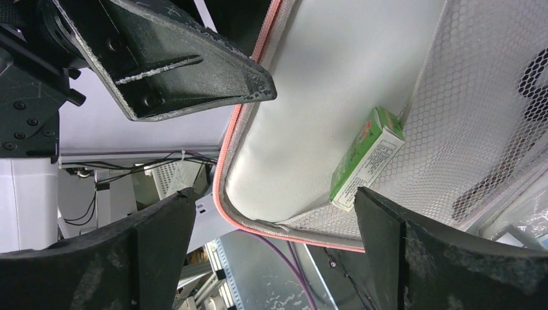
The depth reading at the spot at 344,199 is 174 millimeters.
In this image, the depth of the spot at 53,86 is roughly 192 millimeters.
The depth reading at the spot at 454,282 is 65 millimeters.
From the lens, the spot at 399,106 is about 172 millimeters away.
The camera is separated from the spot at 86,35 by 123 millimeters.
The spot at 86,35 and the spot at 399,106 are 169 millimeters apart.
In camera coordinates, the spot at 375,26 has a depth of 141 millimeters.
